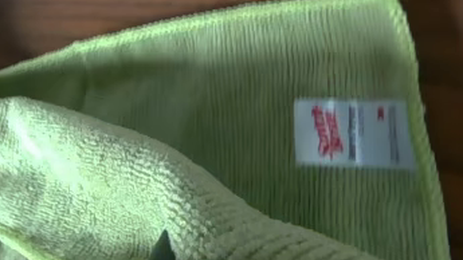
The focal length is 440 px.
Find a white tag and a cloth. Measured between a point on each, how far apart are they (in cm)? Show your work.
White tag: pixel (352, 133), depth ≈ 14.2 cm
Cloth: pixel (57, 196), depth ≈ 17.8 cm
Gap across the image ≈ 11.1 cm
Depth gap = 17.8 - 14.2 = 3.6 cm
Distance = √(gap across the image² + depth gap²) = √(11.1² + 3.6²) = 11.7 cm
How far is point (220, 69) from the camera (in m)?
0.17
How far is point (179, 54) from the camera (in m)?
0.19
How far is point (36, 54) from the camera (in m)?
0.25
